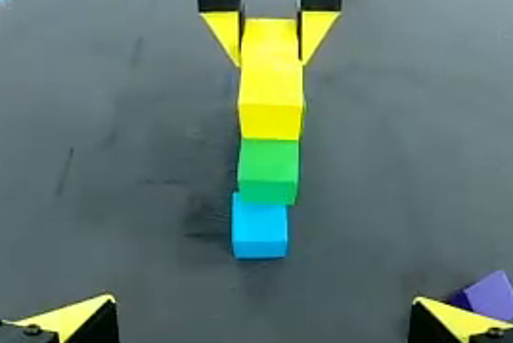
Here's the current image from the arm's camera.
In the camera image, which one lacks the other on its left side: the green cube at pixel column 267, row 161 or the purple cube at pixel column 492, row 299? The green cube
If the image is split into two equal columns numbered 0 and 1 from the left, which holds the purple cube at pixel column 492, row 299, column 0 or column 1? Column 1
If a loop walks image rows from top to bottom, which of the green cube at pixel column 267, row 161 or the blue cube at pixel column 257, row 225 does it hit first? The green cube
